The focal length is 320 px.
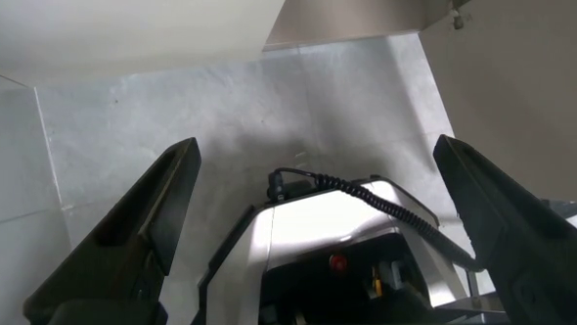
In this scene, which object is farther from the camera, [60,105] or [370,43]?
[370,43]

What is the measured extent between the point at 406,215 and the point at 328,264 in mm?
162

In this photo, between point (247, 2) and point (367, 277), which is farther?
point (367, 277)

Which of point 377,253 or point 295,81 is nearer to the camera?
point 377,253

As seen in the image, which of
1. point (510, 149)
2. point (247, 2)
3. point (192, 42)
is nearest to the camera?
point (247, 2)

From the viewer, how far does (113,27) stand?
0.37 meters

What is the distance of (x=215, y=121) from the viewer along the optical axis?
0.71 meters

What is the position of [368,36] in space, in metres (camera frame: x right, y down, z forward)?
(0.177, -0.277, 0.695)

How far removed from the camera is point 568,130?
0.50 metres

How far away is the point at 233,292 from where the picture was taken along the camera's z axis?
50.2cm

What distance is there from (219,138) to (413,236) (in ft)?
1.46

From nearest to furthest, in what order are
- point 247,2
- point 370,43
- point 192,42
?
point 247,2 < point 192,42 < point 370,43

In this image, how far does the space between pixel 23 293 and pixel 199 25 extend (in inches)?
18.79

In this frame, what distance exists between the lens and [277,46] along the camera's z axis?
653 mm

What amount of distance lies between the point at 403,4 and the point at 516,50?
271mm

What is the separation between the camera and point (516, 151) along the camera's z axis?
601mm

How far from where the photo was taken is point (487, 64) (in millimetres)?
595

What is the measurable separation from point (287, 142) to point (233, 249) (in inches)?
12.76

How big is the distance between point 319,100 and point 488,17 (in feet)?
1.23

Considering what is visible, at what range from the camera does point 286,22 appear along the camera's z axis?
63.8cm

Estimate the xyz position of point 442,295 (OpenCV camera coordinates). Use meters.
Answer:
(0.284, 0.244, 0.572)

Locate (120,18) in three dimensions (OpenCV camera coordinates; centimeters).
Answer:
(-18.5, -15.9, 35.2)

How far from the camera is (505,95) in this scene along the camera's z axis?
58.3 cm
